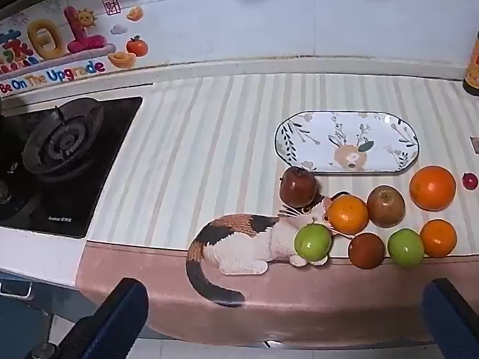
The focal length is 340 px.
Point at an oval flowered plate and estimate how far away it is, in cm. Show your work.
Position in the image: (297, 128)
Edges: (274, 143), (418, 143)
Apparent size = 418 − 274 = 144 px
Physical size ≈ 28.4 cm
Depth = focal length × physical size ÷ apparent size = 340 × 28.4 ÷ 144 = 67.1 cm
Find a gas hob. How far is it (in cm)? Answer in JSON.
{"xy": [51, 160], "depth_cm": 66.6}
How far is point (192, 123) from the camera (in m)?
0.726
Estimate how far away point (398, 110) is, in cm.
70.7
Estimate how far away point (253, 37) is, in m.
0.739
